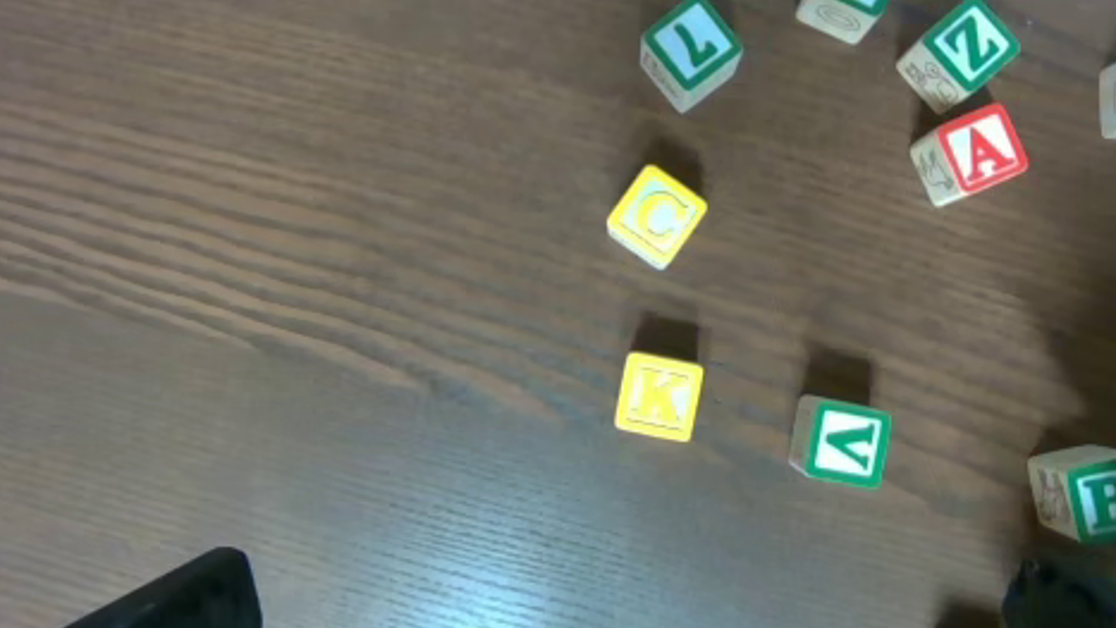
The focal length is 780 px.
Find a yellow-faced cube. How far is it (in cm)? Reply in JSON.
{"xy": [663, 380], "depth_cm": 30.3}
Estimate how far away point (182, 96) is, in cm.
33.6
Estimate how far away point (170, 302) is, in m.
0.333
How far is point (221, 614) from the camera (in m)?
0.090
